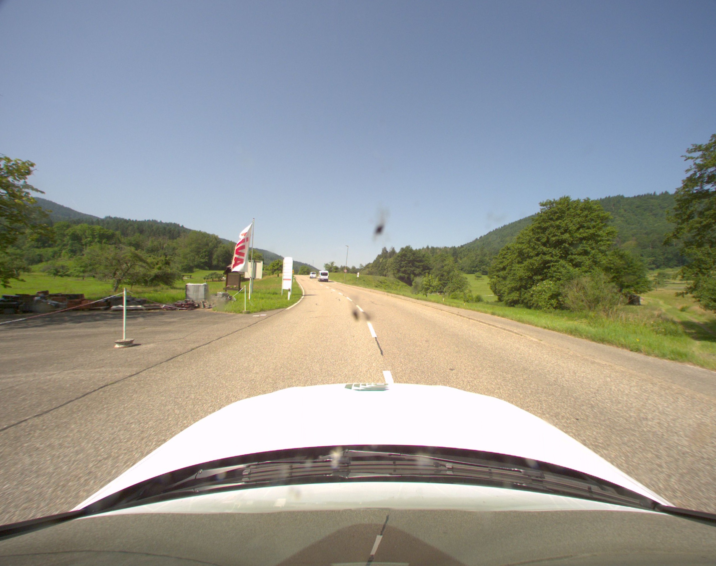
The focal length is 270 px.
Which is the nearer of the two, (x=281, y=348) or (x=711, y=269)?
(x=281, y=348)

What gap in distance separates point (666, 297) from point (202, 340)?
4252 inches

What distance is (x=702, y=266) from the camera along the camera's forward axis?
21.9m

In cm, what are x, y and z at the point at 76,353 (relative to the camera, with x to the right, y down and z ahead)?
(-602, 149, 564)

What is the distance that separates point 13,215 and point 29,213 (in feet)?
2.35

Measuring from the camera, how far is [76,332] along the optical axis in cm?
780

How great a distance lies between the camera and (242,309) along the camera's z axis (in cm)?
1333

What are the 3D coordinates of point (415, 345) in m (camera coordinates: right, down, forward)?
(1.28, 1.52, 6.48)

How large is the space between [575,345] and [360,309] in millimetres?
9533

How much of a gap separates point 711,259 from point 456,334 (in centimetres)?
2875

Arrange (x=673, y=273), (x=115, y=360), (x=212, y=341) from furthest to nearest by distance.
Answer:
(x=673, y=273) → (x=212, y=341) → (x=115, y=360)

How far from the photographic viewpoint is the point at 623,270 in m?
55.4

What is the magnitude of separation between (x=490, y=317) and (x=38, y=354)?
1266 cm

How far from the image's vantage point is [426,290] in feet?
159

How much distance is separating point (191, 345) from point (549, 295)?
49289 mm

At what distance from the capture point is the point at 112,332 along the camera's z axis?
26.2 feet

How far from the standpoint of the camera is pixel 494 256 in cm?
6481

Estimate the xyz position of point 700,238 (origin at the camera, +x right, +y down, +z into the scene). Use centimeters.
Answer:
(2955, -369, 2348)

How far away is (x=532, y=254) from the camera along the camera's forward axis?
4678cm

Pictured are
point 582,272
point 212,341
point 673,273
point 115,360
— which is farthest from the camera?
point 582,272

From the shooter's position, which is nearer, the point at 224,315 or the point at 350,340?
the point at 350,340

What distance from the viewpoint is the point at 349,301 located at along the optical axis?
18.9 metres

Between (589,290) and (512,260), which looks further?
(512,260)
